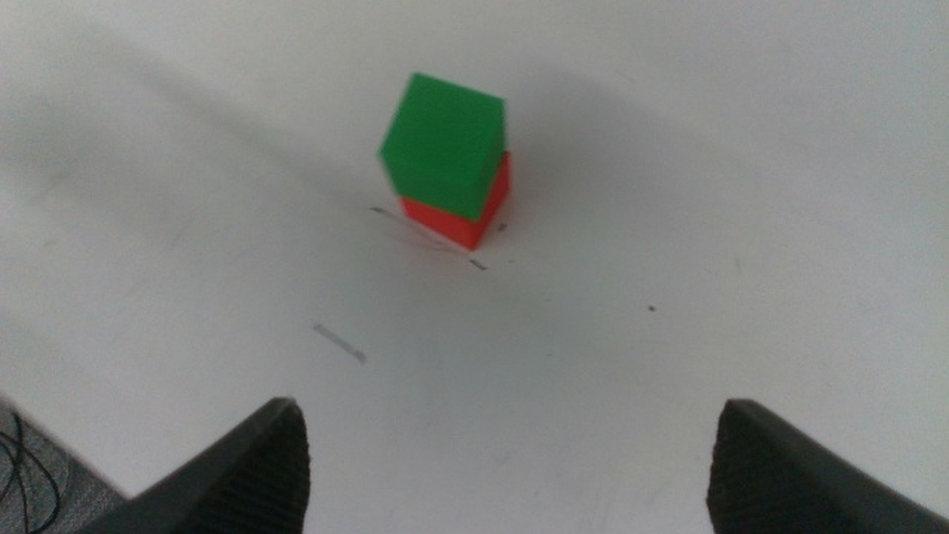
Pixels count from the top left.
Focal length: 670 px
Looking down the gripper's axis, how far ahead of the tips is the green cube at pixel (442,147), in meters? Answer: Approx. 0.232 m
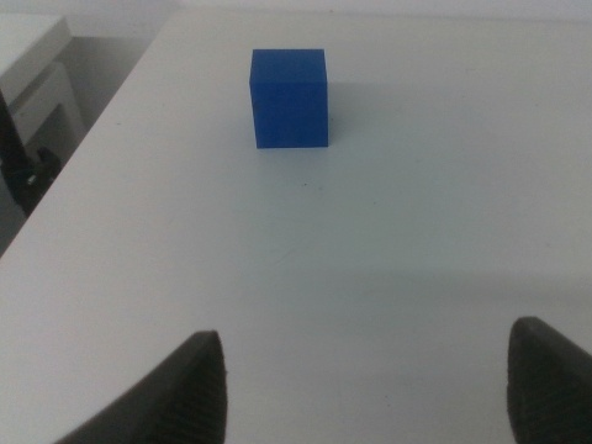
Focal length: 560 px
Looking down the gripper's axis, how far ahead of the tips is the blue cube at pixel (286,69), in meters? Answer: Approx. 0.288 m
